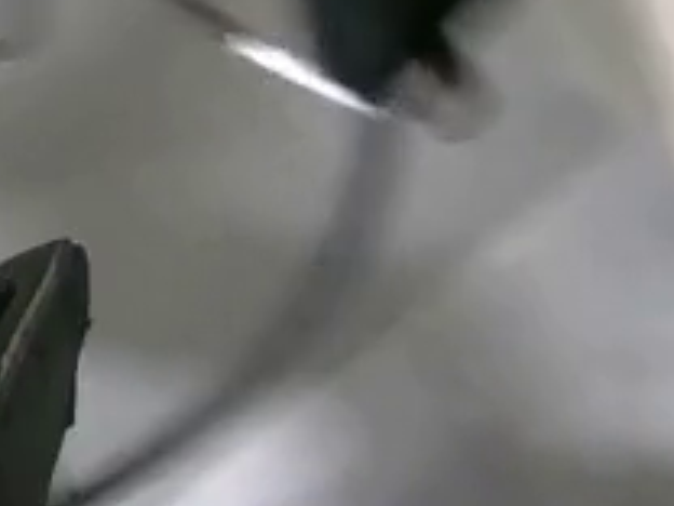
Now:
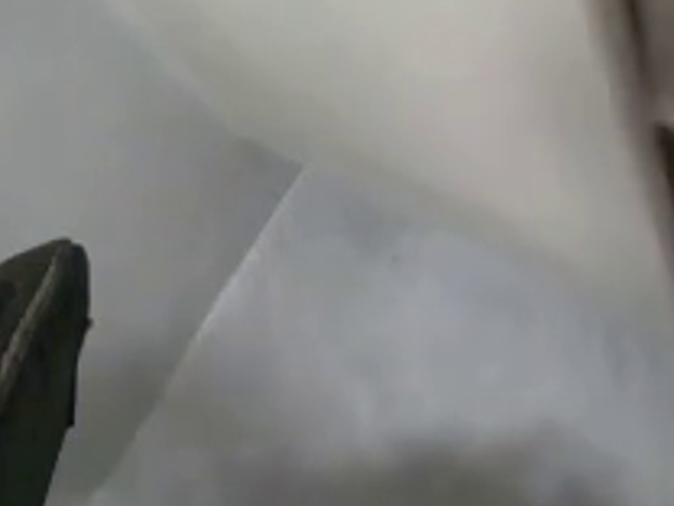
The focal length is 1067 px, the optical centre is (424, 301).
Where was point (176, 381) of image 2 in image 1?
[431, 306]
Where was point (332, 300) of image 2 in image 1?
[619, 276]
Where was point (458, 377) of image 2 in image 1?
out of view
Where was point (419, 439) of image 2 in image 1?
[663, 451]
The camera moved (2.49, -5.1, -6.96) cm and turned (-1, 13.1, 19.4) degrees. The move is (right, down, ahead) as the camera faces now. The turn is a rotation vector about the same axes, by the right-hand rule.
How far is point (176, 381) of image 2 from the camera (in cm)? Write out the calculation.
Match in image 1: (431, 306)
Lens distortion: small
With the camera's turn undone = (431, 306) rotated by (1, -13.1, -19.4) degrees = (186, 327)
Shift in y = 327 - 381 = -54 px
Pixels from centre = 327 - 301 = 26 px
Depth = (focal length * move down - pixels from centre * move ahead) / shift = (1067 * (-5.1) - 26 * (-6.96)) / (-54) = (-5441.7 - (-180.96)) / (-54) = -5260.74 / (-54) = 97.4 cm
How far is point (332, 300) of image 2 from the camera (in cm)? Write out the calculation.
Match in image 1: (619, 276)
Lens distortion: small
With the camera's turn undone = (619, 276) rotated by (1, -13.1, -19.4) degrees = (355, 236)
Shift in y = 236 - 300 = -64 px
Pixels from centre = 236 - 301 = -65 px
Depth = (focal length * move down - pixels from centre * move ahead) / shift = (1067 * (-5.1) - (-65) * (-6.96)) / (-64) = (-5441.7 - 452.4) / (-64) = -5894.1 / (-64) = 92.1 cm
